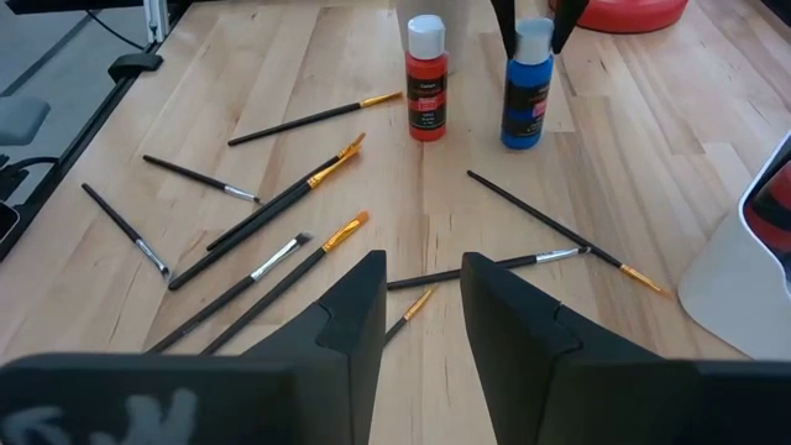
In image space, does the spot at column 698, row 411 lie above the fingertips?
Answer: no
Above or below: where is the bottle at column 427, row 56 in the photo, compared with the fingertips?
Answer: above
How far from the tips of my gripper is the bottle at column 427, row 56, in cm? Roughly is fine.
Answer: ~24 centimeters
